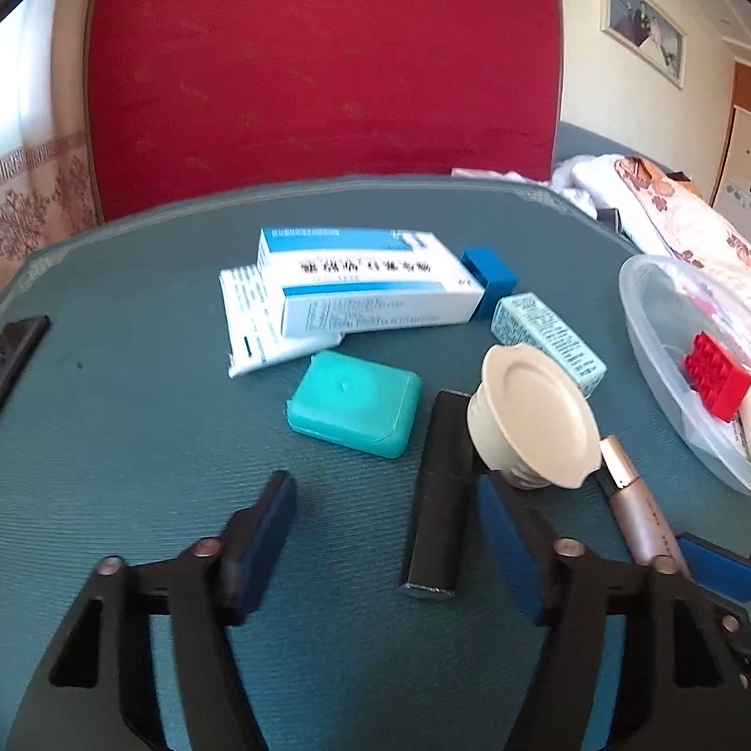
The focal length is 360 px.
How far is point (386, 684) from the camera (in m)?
0.082
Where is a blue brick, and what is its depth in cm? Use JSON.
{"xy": [489, 275], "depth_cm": 18.2}
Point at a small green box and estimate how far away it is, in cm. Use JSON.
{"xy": [550, 335], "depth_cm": 16.4}
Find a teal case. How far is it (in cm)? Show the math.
Position in the image: (356, 402)
Edges: (296, 388), (414, 419)
Size in pixels = sqrt((414 - 296)^2 + (419 - 388)^2) = 122 px
Physical size: about 4.9 cm
Depth = focal length * physical size / size in pixels = 360 * 4.9 / 122 = 14.5 cm
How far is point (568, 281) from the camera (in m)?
0.251
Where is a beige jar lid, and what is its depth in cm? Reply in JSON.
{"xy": [535, 416], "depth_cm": 12.7}
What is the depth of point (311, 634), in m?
0.091
